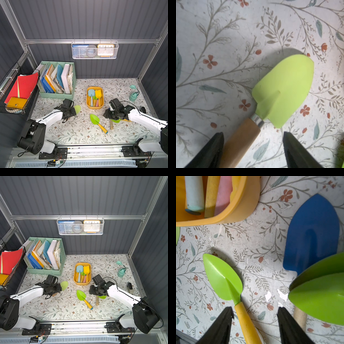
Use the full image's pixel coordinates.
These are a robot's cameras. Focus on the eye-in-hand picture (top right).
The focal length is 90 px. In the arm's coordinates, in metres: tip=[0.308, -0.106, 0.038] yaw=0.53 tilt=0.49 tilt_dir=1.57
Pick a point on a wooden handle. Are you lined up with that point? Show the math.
Wooden handle: pixel (241, 142)
Spot straight below the gripper: (250, 134)
Gap right in the picture ≈ -0.010 m
Gap up in the picture ≈ -0.006 m
Picture right, in the arm's axes = (cos(yaw), sin(yaw)) = (cos(0.53), sin(0.53)) = (0.863, 0.506)
Picture up, in the arm's axes = (-sin(yaw), cos(yaw)) = (-0.506, 0.863)
Move = gap right × picture right + gap up × picture up = -0.010 × (0.863, 0.506) + (-0.006) × (-0.506, 0.863) = (-0.006, -0.010) m
Target = tip + move = (0.308, -0.106) + (-0.006, -0.010) = (0.302, -0.116) m
Distance to move = √((-0.006)² + (-0.010)²) = 0.012 m
Lined up (within 0.02 m)? 0.012 < 0.02, so yes
